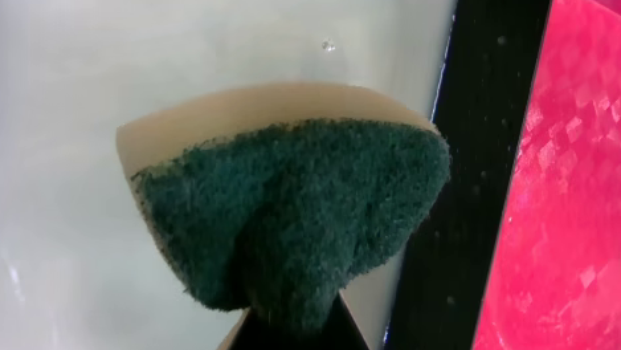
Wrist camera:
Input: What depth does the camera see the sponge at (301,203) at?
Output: About 75 mm.
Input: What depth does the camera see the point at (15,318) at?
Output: About 125 mm.
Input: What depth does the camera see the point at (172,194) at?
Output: About 70 mm.
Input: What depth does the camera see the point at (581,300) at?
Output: About 256 mm.
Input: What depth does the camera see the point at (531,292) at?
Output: About 234 mm.
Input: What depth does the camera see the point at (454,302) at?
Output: About 161 mm.
